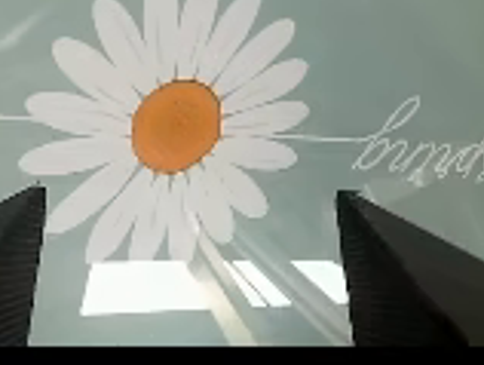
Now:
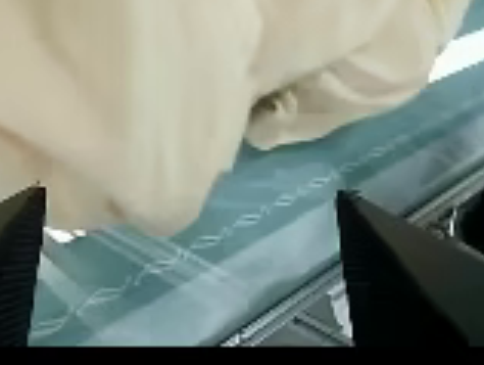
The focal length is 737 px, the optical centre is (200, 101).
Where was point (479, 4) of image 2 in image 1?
out of view
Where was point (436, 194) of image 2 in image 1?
out of view
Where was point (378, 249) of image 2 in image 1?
on the gripper
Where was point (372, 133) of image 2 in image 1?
out of view
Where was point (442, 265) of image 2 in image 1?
on the gripper
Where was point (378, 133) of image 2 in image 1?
out of view
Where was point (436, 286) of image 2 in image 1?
on the gripper
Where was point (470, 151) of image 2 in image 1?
out of view
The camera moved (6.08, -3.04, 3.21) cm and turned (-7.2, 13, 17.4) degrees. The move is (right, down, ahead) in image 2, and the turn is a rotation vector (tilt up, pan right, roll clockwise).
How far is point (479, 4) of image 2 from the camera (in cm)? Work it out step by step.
Match in image 1: out of view, so can't triangulate
Depth by eye ≈ 58.6 cm
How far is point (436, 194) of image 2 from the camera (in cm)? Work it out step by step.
Match in image 1: out of view, so can't triangulate
Depth by eye ≈ 60.8 cm
